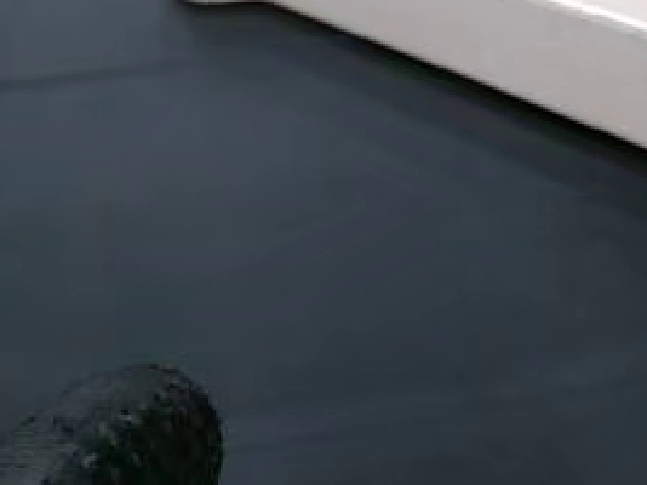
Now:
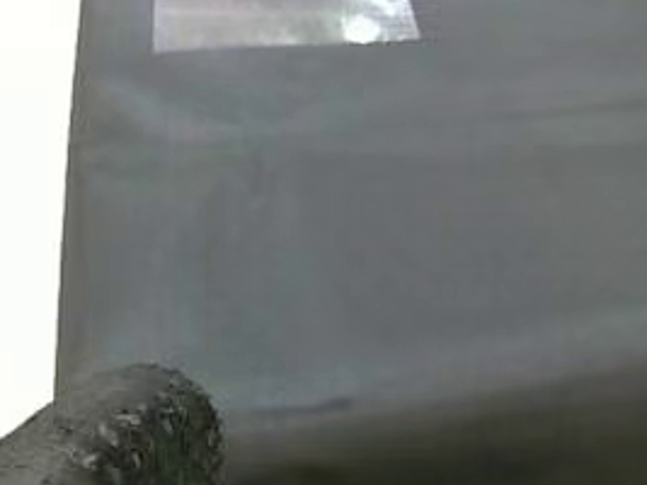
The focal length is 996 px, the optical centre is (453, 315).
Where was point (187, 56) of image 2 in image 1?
out of view
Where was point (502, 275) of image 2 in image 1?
out of view
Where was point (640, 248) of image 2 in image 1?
out of view
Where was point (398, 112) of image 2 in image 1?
out of view
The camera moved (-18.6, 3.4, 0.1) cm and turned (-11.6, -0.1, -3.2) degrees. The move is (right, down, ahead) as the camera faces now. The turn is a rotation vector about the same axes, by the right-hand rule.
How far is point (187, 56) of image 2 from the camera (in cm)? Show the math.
Same point in image 1: out of view, so can't triangulate
Depth by eye: about 20.2 cm
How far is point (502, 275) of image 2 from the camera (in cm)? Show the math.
Same point in image 1: out of view, so can't triangulate
Depth by eye: about 16.7 cm
